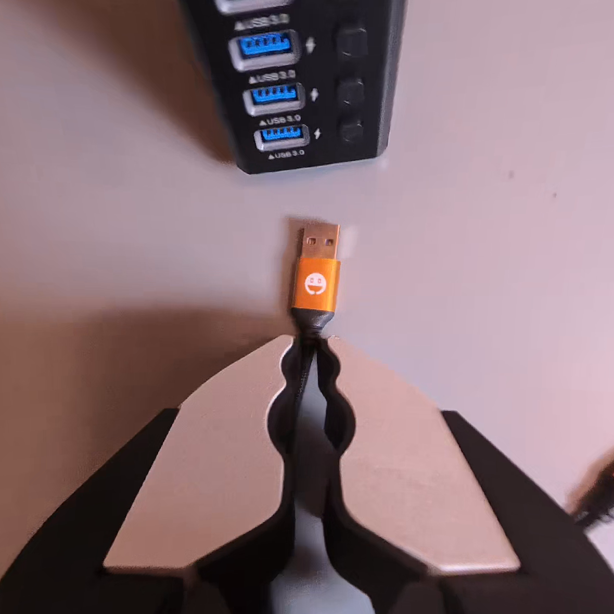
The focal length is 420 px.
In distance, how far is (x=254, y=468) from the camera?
7.6 cm

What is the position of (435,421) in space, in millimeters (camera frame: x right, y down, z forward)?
(28, 26, 89)

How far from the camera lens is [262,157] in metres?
0.14

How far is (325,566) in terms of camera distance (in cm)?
13.5

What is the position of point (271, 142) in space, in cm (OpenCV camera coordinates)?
(-1.1, -4.9, 13.9)

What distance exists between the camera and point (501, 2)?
0.15m

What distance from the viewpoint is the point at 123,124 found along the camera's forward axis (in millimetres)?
176

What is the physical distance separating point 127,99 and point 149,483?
0.16 meters

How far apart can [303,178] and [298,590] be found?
14.7 centimetres

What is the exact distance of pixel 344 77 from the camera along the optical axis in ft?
0.39

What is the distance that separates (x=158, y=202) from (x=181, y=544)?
5.32 inches

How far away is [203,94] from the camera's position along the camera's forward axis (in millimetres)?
170

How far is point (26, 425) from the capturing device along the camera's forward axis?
16.7cm

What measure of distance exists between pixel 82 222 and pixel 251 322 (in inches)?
3.19

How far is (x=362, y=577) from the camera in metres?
0.07

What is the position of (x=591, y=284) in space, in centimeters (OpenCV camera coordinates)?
(8.9, -0.5, 13.2)
